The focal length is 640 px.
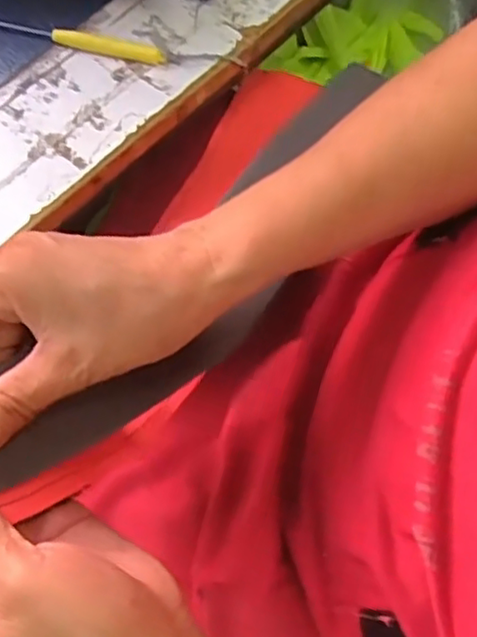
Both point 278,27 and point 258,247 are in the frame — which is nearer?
point 258,247

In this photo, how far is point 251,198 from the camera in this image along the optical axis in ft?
0.973

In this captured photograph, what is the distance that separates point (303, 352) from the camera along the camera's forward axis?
1.382ft

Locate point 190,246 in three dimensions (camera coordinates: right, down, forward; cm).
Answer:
(-2.1, -3.1, 27.6)

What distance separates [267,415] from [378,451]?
104 millimetres

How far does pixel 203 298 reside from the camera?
0.270m

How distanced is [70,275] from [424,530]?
18.5cm

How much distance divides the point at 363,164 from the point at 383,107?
0.040 meters

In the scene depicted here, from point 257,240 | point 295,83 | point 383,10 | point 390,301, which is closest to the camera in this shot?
point 257,240

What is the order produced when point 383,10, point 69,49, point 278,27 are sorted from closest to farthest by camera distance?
point 69,49
point 278,27
point 383,10

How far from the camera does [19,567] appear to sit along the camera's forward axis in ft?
0.743

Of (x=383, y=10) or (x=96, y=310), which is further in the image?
(x=383, y=10)

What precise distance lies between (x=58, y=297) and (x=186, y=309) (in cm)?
5.2

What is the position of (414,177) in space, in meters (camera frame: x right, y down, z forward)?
(0.080, -0.064, 0.299)

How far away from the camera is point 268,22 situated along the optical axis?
461 millimetres

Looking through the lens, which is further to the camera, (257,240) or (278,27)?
(278,27)

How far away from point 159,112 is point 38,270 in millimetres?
212

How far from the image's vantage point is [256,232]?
280mm

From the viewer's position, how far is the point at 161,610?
25.2cm

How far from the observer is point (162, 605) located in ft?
0.834

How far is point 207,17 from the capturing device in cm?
45.7

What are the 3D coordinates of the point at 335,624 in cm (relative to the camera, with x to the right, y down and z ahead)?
(5.0, 15.7, 32.9)

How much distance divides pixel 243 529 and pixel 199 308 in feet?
0.522
